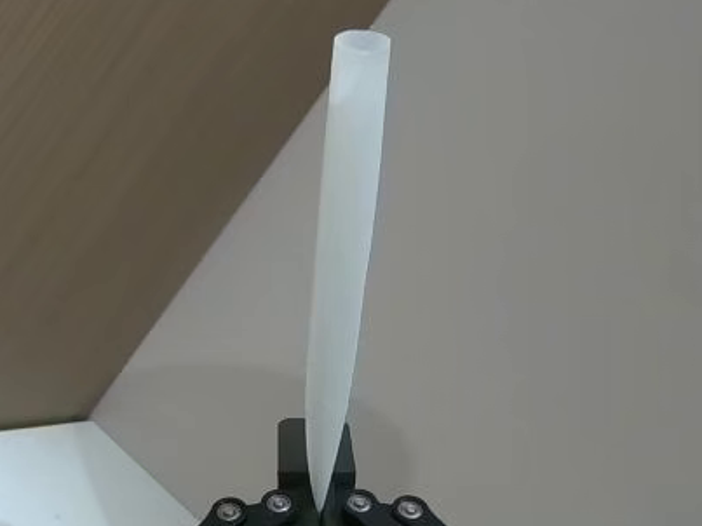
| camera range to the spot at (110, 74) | 18.6 in. |
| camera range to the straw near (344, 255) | 6.0 in. |
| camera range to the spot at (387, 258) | 27.5 in. |
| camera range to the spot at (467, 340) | 26.0 in. |
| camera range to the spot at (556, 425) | 24.6 in. |
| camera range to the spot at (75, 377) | 27.4 in. |
